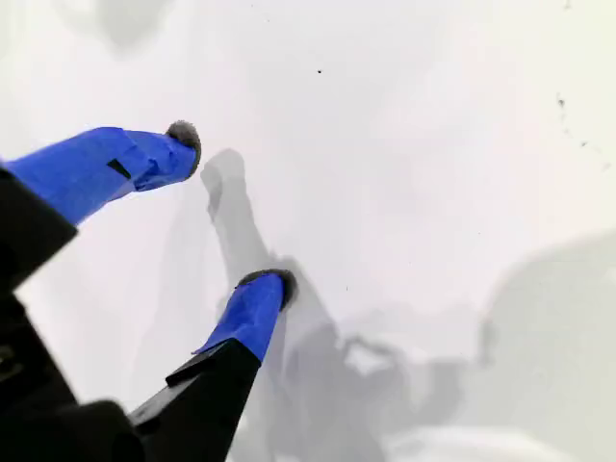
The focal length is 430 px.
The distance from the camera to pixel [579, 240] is 0.10m.
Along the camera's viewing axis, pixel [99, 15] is 0.19m out.
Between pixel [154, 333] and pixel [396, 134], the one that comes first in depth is pixel [396, 134].
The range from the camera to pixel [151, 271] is 0.19m.
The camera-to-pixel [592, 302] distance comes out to 0.10m.
